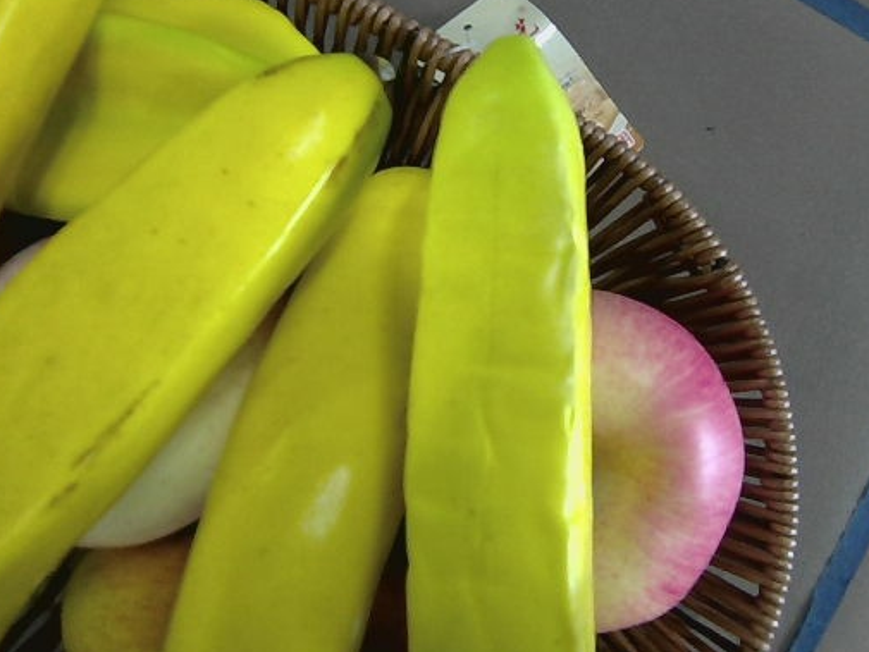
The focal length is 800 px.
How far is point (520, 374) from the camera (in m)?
0.145
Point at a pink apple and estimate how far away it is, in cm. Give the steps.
Position in the image: (668, 430)
Edges: (666, 316), (669, 607)
Size in pixels = sqrt((669 - 666)**2 + (607 - 316)**2) = 291 px
Real size ~ 6.7 cm
Depth = focal length * real size / size in pixels = 800 * 6.7 / 291 = 18.4 cm
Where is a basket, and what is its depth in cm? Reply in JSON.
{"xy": [656, 253], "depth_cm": 23.0}
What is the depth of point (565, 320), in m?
0.149
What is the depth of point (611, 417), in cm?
17.5
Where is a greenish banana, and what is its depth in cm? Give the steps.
Position in the image: (105, 339)
Edges: (40, 252), (202, 388)
Size in pixels = sqrt((202 - 40)**2 + (388 - 252)**2) = 212 px
Real size ~ 3.9 cm
Depth = focal length * real size / size in pixels = 800 * 3.9 / 212 = 14.7 cm
